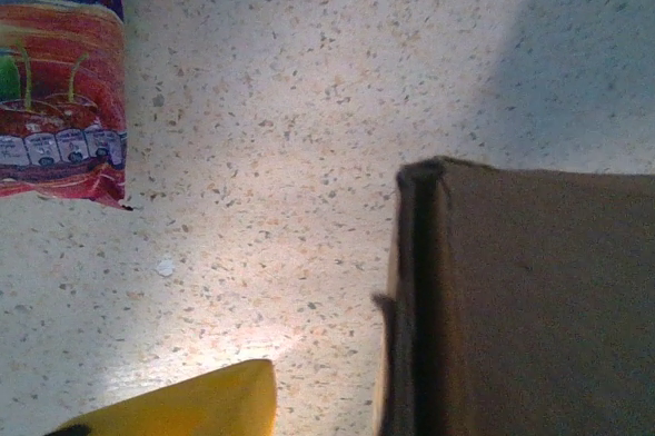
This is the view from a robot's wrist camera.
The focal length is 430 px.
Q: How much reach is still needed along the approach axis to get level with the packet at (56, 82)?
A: 71 mm
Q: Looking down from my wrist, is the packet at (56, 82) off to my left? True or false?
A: true
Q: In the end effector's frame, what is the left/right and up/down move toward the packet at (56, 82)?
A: 97 mm left, 52 mm up
